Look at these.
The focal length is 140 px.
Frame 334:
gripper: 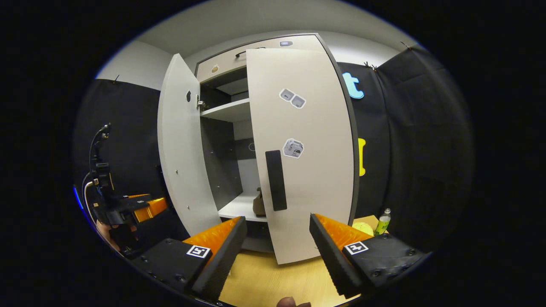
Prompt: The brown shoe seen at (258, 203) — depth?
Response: 45.5 centimetres

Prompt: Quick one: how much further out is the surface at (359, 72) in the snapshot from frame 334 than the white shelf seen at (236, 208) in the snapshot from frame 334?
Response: 25.4 centimetres

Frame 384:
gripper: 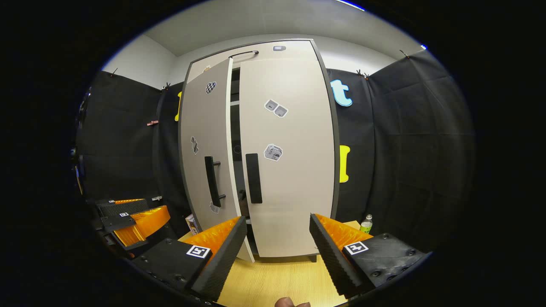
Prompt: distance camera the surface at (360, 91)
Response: 89.1 centimetres

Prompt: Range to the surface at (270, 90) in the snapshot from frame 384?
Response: 34.8 centimetres

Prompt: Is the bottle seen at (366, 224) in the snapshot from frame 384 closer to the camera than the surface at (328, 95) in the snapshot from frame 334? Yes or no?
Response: no

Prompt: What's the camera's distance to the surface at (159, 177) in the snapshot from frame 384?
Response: 82.6 centimetres

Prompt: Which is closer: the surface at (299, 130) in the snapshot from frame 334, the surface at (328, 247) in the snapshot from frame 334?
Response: the surface at (328, 247) in the snapshot from frame 334

